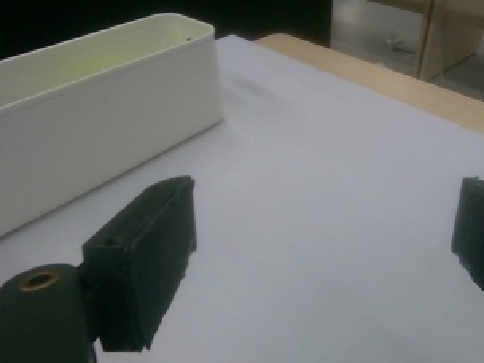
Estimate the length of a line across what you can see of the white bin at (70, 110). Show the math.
True size ≈ 13.0 cm
Edges: (38, 50), (103, 180)
Size in the image = √((103 − 38)² + (180 − 50)²) = 145 px
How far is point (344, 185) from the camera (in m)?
0.292
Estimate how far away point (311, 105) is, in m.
0.391
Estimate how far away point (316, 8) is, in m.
1.369
